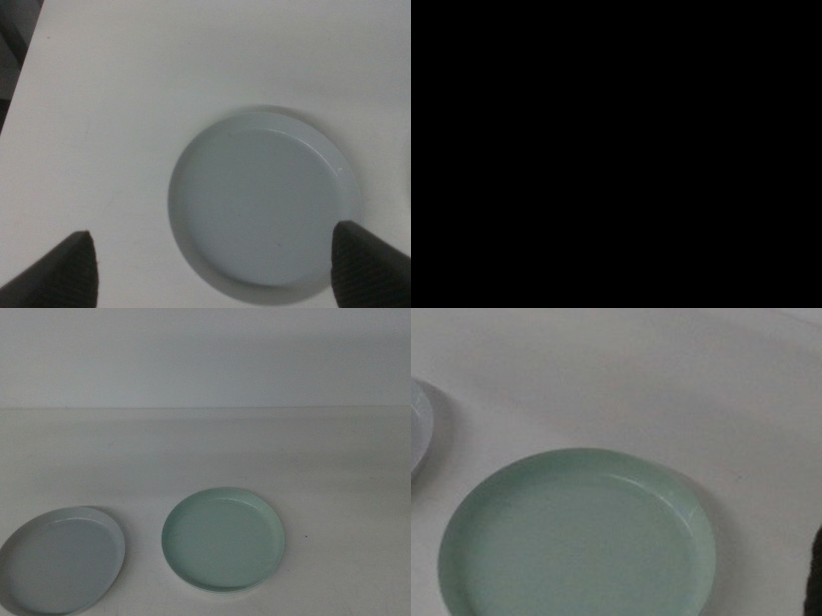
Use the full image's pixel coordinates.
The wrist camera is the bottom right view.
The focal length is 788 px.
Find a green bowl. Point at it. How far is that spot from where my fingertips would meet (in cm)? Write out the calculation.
Where the fingertips would meet: pixel (591, 581), depth ≈ 11.9 cm
Green bowl: pixel (578, 557), depth ≈ 54.0 cm
Forward = object depth - fingertip depth = 54.0 - 11.9 = 42.1 cm
Right of the fingertips ≈ 1.7 cm
Down from the fingertips ≈ 9.7 cm
Total distance = √(forward² + right² + down²) = √(42.1² + 1.7² + 9.7²) = 43.2 cm
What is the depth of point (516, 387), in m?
0.685
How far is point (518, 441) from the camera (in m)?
0.634
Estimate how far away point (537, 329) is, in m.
0.747
